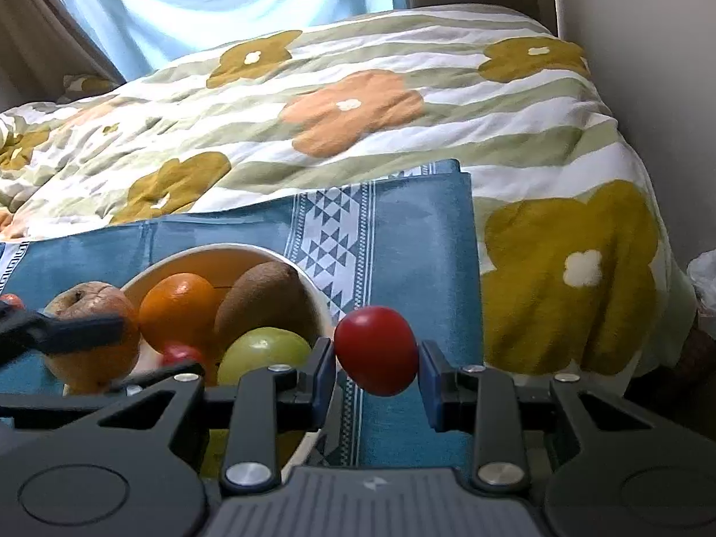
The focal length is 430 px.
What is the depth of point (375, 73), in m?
0.875
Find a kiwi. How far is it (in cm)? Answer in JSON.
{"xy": [269, 295], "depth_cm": 23.6}
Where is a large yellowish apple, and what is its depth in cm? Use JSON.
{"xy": [90, 370], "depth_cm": 20.8}
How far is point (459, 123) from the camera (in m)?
0.706
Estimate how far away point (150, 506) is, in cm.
4.5
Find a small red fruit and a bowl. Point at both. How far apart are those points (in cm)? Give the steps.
Small red fruit: pixel (374, 342), depth ≈ 13.2 cm
Bowl: pixel (221, 264), depth ≈ 29.2 cm
Difference across the image ≈ 10.9 cm
Depth difference = 29.2 - 13.2 = 16.0 cm
Distance = √(difference across the image² + depth difference²) = √(10.9² + 16.0²) = 19.4 cm
